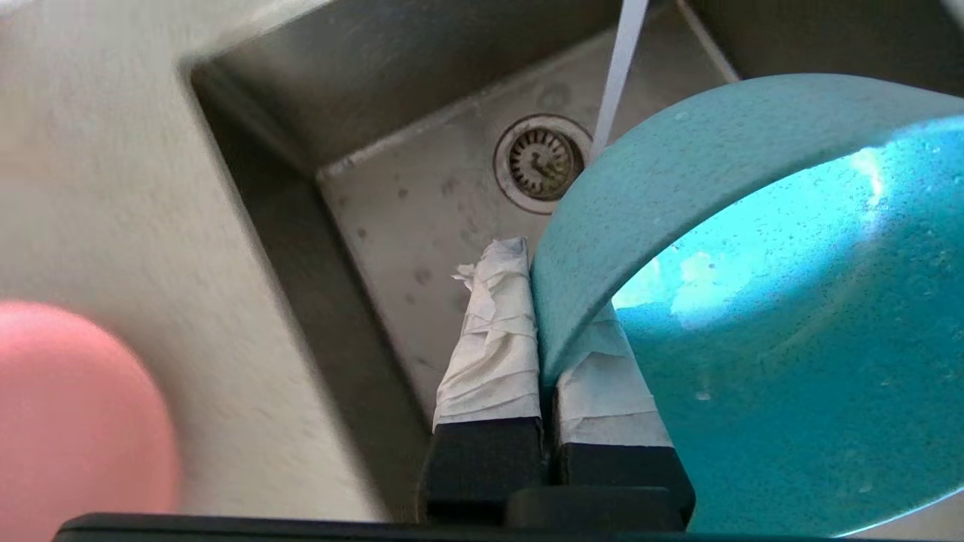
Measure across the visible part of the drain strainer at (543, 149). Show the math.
True span ≈ 11.5 cm
Edge pixels: (509, 198), (566, 119)
Apparent span = √((566 - 509)² + (198 - 119)²) = 97 px
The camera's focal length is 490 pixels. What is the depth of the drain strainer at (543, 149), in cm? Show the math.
Distance from the camera = focal length × true span / apparent span = 490 × 11.5 / 97 = 58.1 cm
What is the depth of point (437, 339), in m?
0.514
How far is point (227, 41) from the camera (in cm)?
34.2
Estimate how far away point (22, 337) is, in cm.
28.8
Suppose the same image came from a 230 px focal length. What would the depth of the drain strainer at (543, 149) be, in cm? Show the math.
Distance from the camera = focal length × true span / apparent span = 230 × 11.5 / 97 = 27.3 cm
